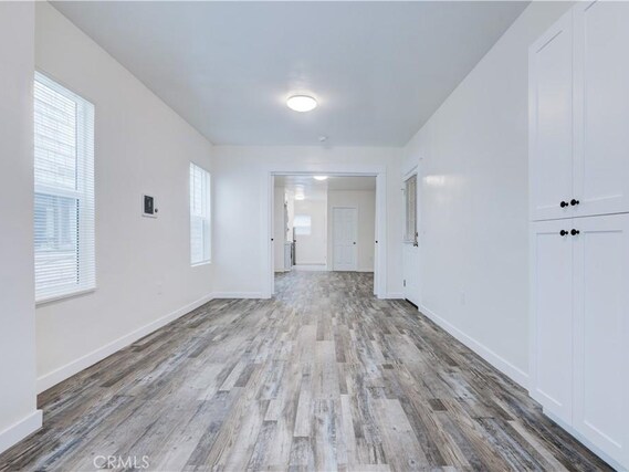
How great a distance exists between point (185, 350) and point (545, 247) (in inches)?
107

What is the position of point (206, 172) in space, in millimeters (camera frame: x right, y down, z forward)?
(-1645, -963, 5039)

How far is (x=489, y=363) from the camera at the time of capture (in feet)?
7.87

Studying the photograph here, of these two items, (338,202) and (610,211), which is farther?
(338,202)

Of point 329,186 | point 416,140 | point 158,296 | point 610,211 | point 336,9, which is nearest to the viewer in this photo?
point 610,211

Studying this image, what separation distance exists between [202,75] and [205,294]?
9.99ft

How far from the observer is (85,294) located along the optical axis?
2.43m

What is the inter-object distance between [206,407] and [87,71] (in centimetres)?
250

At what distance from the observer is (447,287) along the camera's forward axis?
331 cm

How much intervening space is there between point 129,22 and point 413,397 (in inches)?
121

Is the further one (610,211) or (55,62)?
(55,62)

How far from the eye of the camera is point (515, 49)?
2136mm

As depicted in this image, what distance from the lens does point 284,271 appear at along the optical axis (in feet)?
30.4

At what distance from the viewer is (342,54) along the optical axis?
100 inches

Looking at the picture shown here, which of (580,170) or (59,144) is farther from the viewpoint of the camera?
(59,144)

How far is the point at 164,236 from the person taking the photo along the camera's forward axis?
3.59 m

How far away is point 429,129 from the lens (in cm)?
388

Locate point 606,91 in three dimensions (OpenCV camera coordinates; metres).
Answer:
(1.16, -0.57, 1.22)

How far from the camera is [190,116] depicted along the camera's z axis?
403 cm

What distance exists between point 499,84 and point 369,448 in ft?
8.30

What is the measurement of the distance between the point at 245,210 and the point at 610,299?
463 centimetres

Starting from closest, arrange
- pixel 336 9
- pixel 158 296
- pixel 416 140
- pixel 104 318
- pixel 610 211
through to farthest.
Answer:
pixel 610 211 < pixel 336 9 < pixel 104 318 < pixel 158 296 < pixel 416 140

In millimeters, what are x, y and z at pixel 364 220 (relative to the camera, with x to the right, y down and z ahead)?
(1495, -454, 9525)
